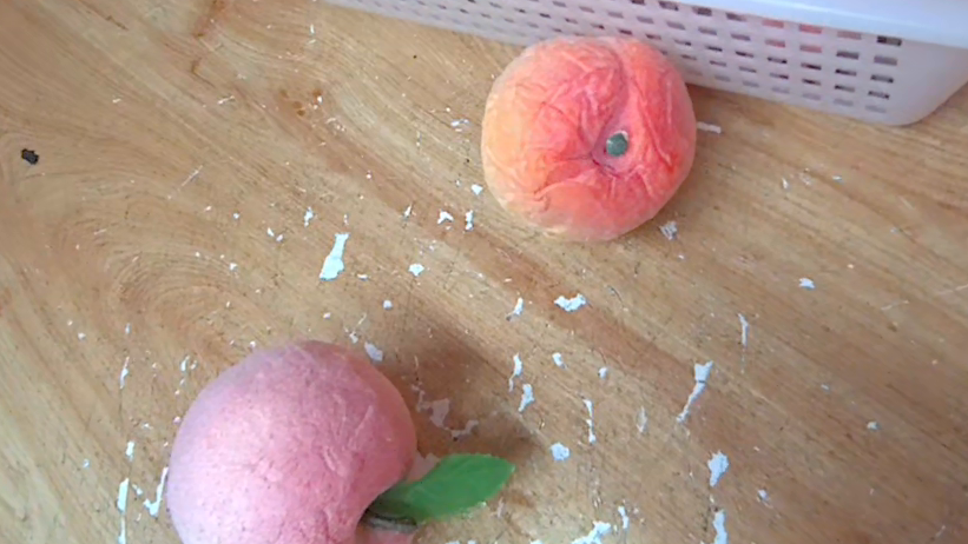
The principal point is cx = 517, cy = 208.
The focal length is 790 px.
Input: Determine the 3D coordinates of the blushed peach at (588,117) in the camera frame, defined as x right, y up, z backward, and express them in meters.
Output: (0.026, 0.022, -0.248)
